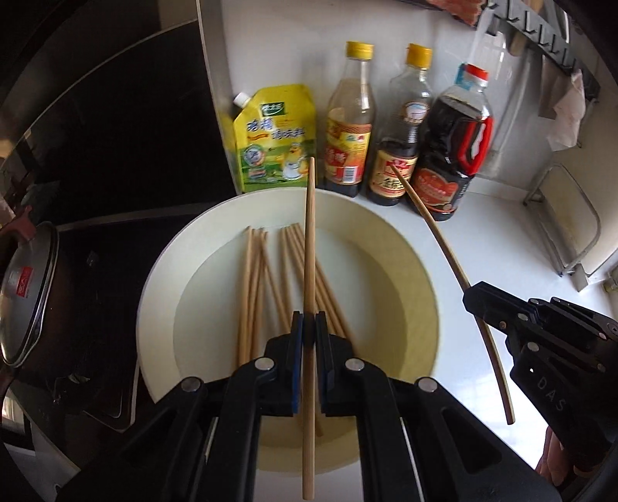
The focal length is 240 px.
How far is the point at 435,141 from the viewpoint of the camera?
27.2 centimetres

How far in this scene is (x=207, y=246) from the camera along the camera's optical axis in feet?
0.902

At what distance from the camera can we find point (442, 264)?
0.312 m

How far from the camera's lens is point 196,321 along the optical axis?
239mm

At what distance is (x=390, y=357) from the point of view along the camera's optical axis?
22.0cm

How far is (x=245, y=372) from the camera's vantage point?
0.072 meters

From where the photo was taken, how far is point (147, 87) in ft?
0.600

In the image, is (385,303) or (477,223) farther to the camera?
(477,223)

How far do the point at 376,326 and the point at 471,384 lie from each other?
0.160 m

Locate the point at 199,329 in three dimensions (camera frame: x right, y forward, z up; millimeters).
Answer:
(-121, 234, -79)

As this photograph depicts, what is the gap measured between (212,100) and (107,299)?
1.068ft

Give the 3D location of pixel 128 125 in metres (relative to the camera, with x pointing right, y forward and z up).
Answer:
(-0.254, 0.220, 0.188)

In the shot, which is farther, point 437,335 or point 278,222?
point 278,222

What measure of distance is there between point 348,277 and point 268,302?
0.314 ft

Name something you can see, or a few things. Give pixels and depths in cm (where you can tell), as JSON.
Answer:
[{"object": "yellow seasoning pouch", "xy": [270, 143], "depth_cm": 33.4}, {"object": "metal rack", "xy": [567, 227]}, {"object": "cream plate", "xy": [402, 247], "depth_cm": 23.9}, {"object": "lidded pot", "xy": [30, 294]}]

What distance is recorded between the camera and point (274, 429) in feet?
0.589

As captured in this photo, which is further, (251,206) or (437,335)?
(251,206)

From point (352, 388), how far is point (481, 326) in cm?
11.8
